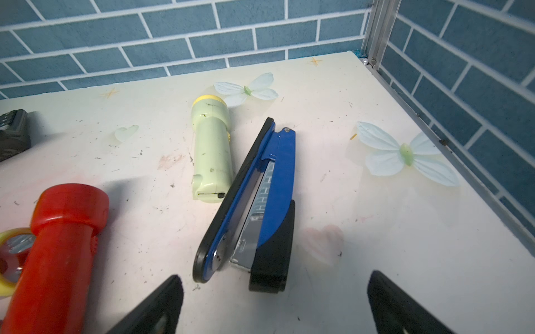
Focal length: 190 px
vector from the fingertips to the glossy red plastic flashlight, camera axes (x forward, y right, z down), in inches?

(0.8, -5.4, 0.9)

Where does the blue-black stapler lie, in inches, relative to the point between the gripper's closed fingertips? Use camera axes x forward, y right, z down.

(1.4, -0.4, -0.1)

